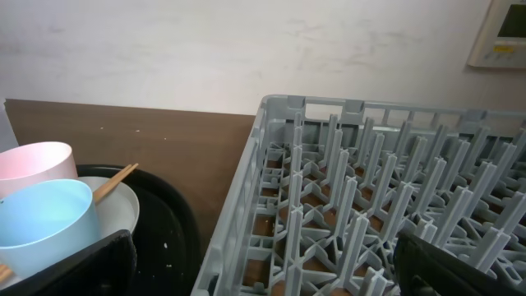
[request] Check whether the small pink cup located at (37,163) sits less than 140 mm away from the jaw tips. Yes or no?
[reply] No.
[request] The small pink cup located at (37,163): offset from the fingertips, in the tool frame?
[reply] Left by 254 mm, down by 69 mm, forward by 191 mm.
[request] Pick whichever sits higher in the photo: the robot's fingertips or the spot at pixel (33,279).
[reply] The robot's fingertips.
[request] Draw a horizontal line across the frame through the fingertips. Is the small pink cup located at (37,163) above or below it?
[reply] Above.
